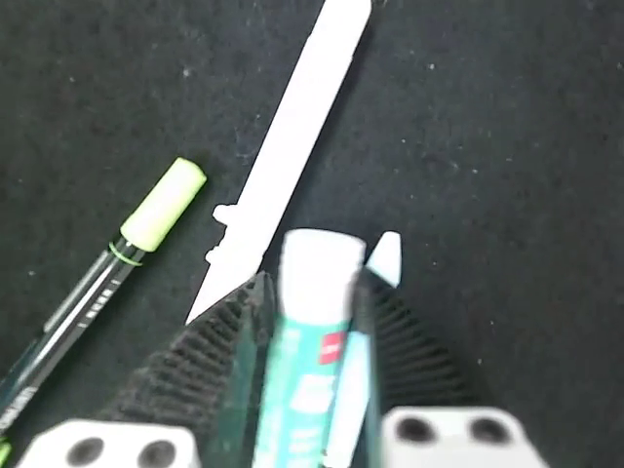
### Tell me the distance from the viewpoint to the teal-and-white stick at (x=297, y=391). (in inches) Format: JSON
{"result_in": 5}

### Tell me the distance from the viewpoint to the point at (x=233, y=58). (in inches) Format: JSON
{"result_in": 5}

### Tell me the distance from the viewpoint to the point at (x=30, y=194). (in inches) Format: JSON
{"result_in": 5}

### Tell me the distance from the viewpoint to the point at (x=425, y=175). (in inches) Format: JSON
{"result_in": 5}

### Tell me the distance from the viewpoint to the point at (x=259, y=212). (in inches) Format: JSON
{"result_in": 5}

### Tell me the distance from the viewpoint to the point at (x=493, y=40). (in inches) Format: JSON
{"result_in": 5}

